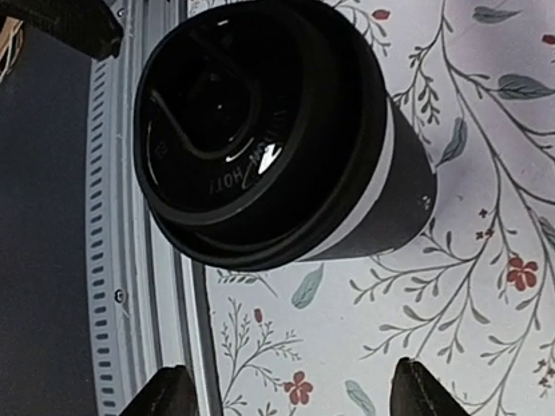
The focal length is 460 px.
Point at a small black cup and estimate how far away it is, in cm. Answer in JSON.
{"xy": [278, 157], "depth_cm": 11.2}
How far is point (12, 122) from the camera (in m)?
0.54
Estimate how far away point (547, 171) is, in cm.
18.5
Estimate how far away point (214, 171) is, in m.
0.12
